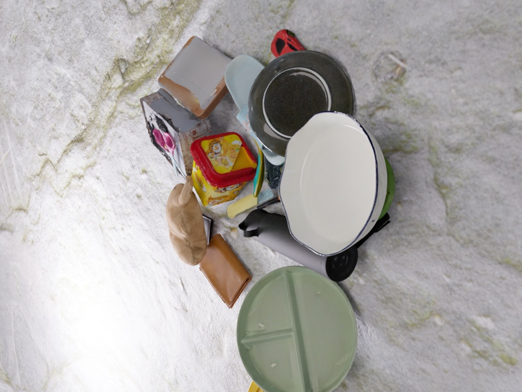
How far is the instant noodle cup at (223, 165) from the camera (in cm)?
99.2
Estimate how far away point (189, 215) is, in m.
1.00
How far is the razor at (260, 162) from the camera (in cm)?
93.2
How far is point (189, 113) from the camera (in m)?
0.97
